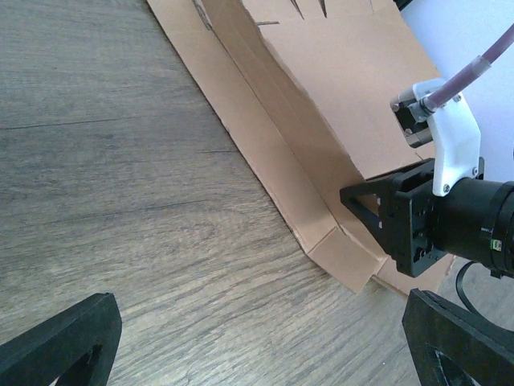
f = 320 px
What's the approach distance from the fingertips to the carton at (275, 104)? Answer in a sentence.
The approach-axis offset between the TCP and the carton at (275, 104) is 0.261 m.
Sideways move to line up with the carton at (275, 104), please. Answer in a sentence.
The TCP must translate sideways to align with the carton at (275, 104), by 0.015 m right.
